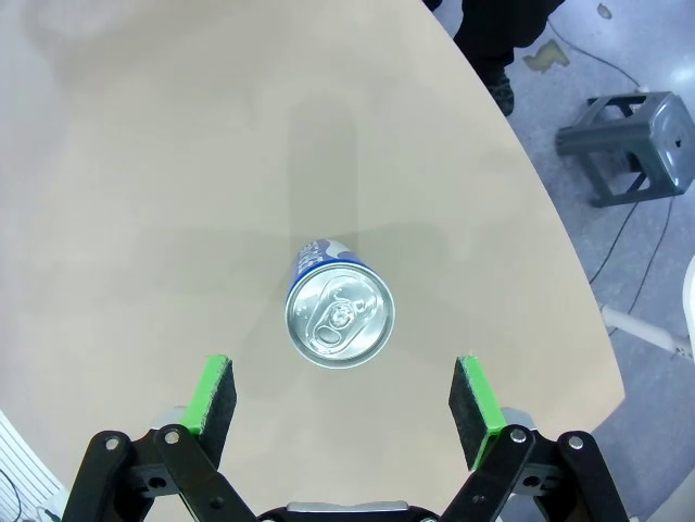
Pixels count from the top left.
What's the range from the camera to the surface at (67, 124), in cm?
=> 26.4 cm
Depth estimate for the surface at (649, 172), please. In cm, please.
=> 88.4 cm
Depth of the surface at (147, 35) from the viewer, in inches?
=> 10.3 in
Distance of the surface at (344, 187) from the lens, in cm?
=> 30.1 cm
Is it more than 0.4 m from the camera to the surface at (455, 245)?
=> no
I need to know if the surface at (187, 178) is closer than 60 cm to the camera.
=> yes
